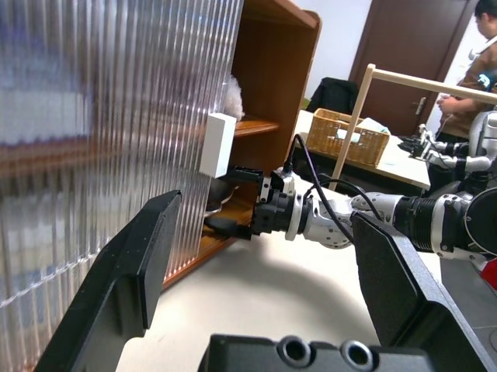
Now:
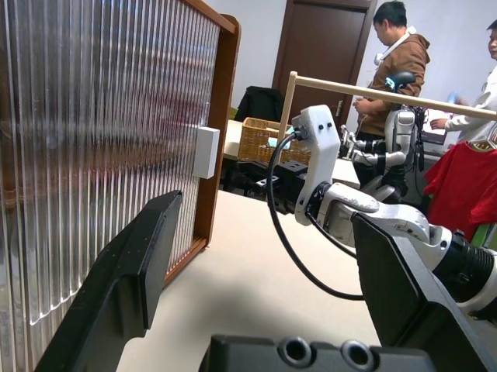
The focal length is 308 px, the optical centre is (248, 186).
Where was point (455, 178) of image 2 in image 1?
out of view
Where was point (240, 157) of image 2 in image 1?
[307, 146]
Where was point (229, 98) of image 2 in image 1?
[303, 89]
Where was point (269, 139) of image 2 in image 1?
[339, 130]
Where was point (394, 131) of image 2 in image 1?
[481, 134]
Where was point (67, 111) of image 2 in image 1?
[182, 89]
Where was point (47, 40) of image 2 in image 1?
[177, 37]
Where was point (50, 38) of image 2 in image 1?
[179, 35]
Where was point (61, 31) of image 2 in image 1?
[186, 30]
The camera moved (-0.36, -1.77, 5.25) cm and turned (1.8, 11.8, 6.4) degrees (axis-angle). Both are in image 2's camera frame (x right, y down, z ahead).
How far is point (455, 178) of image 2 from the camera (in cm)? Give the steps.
In image 1: out of view, so can't triangulate
Depth: about 104.2 cm
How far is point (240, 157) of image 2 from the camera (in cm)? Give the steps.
In image 1: (307, 146)
Lens distortion: small
Without the rotation = (307, 146) rotated by (-1.8, -11.8, -6.4) degrees = (239, 154)
Disparity in y = 154 - 157 = -3 px, too small to triangulate
Depth: about 116.6 cm
